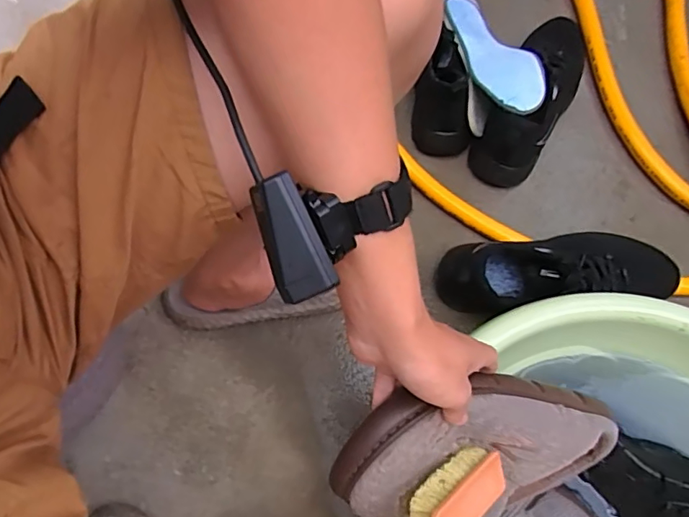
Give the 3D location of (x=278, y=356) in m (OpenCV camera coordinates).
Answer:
(-0.096, 0.142, 0.737)

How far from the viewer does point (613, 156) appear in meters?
0.851

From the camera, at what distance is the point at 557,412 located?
0.454 m

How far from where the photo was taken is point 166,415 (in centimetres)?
68.8

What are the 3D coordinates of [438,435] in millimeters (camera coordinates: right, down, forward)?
(74, 141, 409)

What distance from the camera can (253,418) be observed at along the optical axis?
691 mm

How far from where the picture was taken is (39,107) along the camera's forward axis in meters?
0.344

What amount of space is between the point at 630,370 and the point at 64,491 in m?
0.598

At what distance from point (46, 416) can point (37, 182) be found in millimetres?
191

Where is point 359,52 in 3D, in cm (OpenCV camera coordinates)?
(0.7, -10.4, 27.1)

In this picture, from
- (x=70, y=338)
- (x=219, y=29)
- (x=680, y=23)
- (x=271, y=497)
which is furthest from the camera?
(x=680, y=23)

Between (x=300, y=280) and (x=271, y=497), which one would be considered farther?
(x=271, y=497)

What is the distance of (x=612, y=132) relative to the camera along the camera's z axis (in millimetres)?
873

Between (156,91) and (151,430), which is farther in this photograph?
(151,430)

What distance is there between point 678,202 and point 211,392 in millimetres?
750

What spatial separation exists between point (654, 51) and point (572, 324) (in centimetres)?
59.8

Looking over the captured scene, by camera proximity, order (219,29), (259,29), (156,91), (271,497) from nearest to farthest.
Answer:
(259,29) → (219,29) → (156,91) → (271,497)

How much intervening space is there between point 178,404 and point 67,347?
30.9 centimetres

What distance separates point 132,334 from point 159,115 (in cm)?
49.4

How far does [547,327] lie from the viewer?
1.894 feet

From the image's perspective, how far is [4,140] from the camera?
34.7 centimetres

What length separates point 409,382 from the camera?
34.0cm

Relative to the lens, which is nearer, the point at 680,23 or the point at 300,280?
the point at 300,280
